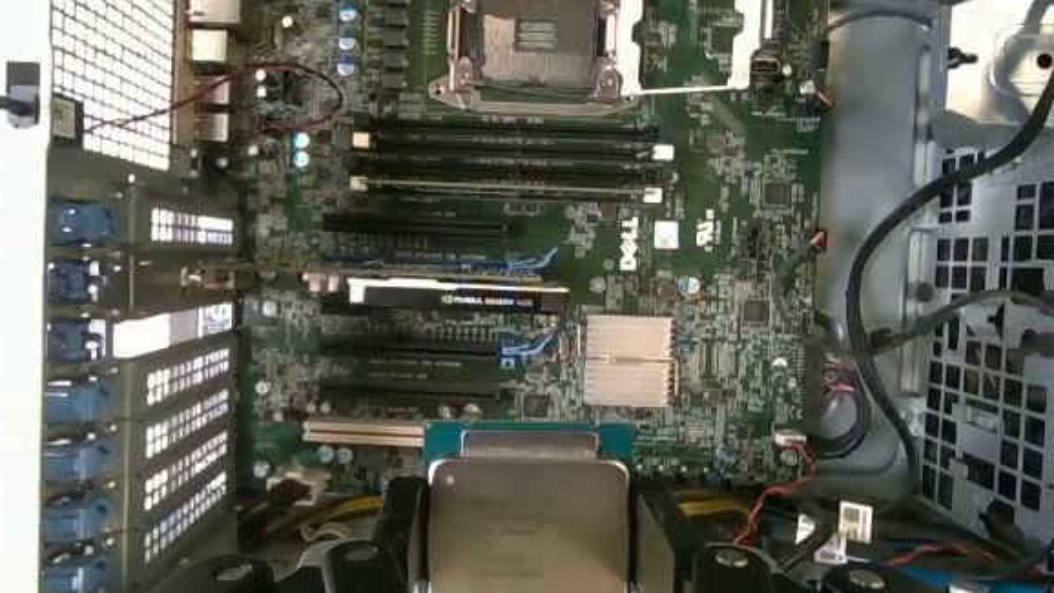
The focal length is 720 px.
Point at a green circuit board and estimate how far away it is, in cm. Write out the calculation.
Location: (509, 192)
Opposite edges: (235, 162), (817, 180)
Size in the image = √((817 − 235)² + (180 − 162)²) = 582 px
Actual size ≈ 28.9 cm
Distance = focal length × actual size ÷ size in the image = 720 × 28.9 ÷ 582 = 35.8 cm
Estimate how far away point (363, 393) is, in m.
0.356
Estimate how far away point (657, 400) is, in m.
0.355
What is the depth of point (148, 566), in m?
0.274
